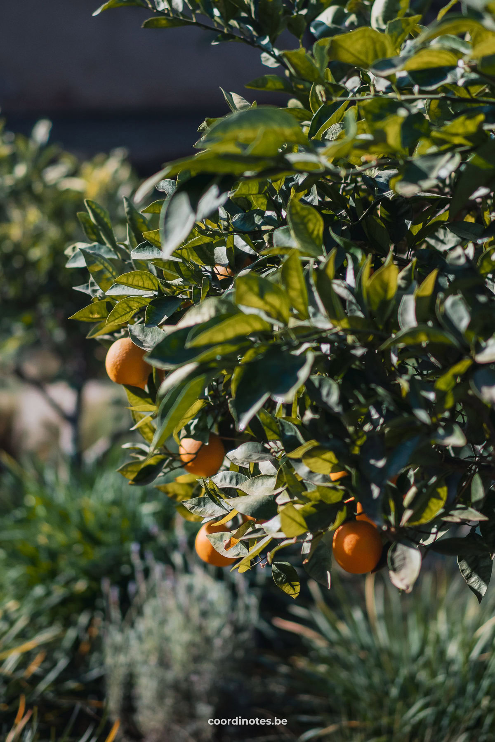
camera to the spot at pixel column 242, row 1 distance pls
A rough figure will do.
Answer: ~1.24 metres.
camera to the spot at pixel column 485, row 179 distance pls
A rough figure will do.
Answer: ~0.92 metres.
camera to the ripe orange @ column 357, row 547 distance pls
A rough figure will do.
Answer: ~1.04 metres.
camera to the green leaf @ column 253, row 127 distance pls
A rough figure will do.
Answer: ~0.81 metres.
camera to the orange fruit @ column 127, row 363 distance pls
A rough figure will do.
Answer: ~1.17 metres.
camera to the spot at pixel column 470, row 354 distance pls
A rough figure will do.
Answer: ~0.90 metres.
